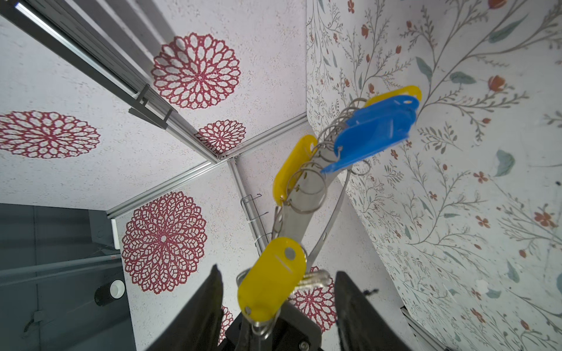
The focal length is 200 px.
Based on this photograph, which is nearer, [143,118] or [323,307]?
[143,118]

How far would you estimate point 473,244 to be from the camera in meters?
0.241

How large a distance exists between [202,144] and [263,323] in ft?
2.235

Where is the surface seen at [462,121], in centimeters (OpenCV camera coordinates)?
(17.7, -4.5, 19.0)

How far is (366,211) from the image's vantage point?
1.885ft

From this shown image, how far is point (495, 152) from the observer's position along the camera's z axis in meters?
0.173

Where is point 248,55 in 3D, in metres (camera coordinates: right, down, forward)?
(-0.079, -0.273, 0.496)

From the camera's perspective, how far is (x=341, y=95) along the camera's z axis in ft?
1.363

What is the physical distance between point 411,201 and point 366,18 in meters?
0.267

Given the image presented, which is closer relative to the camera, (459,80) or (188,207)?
(459,80)

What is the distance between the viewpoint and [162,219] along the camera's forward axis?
0.842 metres

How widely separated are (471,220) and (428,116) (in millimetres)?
124

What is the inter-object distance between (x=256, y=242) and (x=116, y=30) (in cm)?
65.5

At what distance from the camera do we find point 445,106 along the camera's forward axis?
199mm

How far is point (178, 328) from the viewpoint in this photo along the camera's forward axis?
0.061 metres

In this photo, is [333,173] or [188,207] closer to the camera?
[333,173]

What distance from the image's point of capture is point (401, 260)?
1.558 ft
